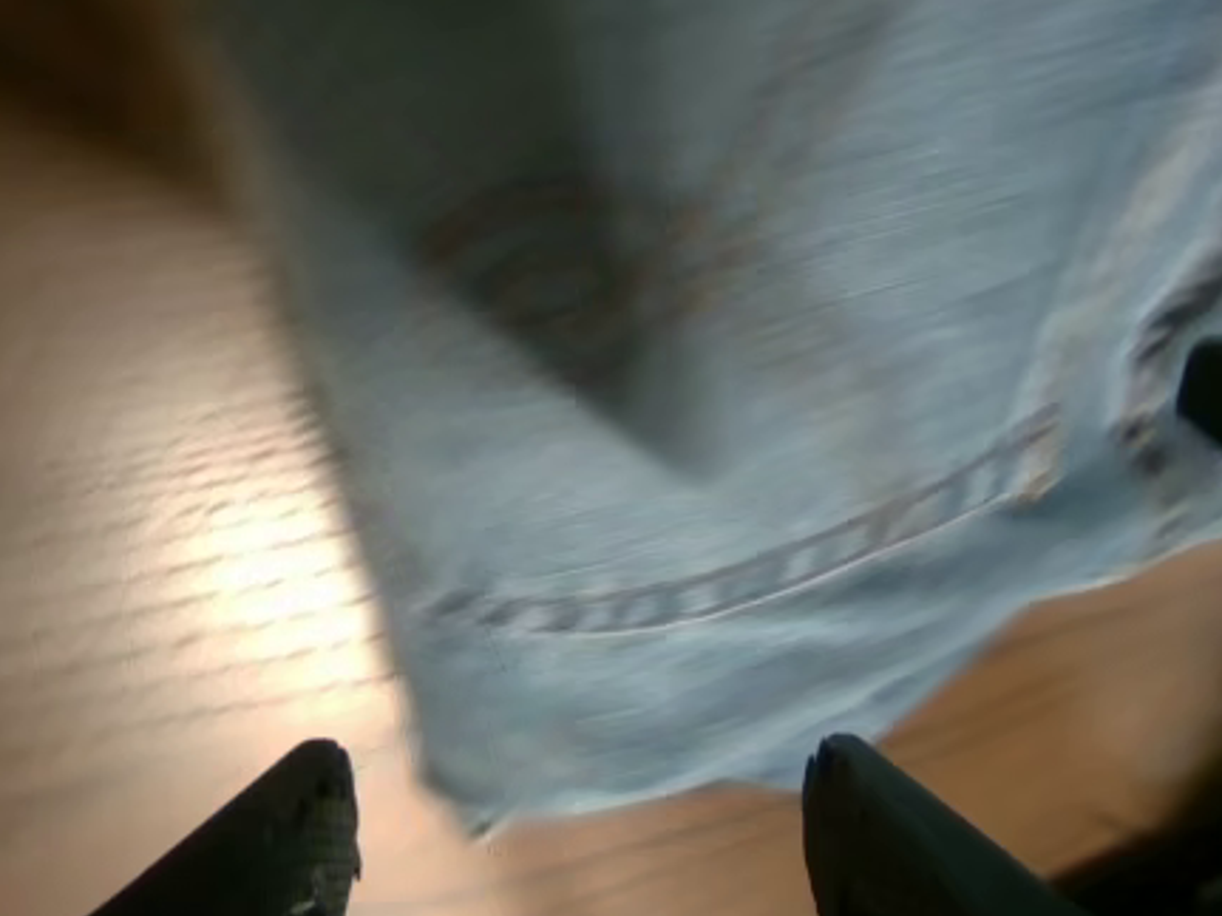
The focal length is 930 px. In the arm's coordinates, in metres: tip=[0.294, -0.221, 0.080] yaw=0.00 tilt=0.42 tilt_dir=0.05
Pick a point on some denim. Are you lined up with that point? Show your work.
Denim: pixel (775, 231)
Where the gripper would land: (382, 452)
Offset right in the picture ≈ 0.078 m
Offset up in the picture ≈ 0.036 m
Picture right, in the arm's axes = (cos(yaw), sin(yaw)) = (cos(0.00), sin(0.00)) = (1.000, 0.000)
Picture up, in the arm's axes = (-sin(yaw), cos(yaw)) = (0.000, 1.000)
Move = offset right × picture right + offset up × picture up = 0.078 × (1.000, 0.000) + 0.036 × (0.000, 1.000) = (0.078, 0.036) m
Target = tip + move = (0.294, -0.221) + (0.078, 0.036) = (0.372, -0.185) m
Distance to move = √(0.078² + 0.036²) = 0.086 m
Lined up (within 0.02 m)? 0.086 ≥ 0.02, so no
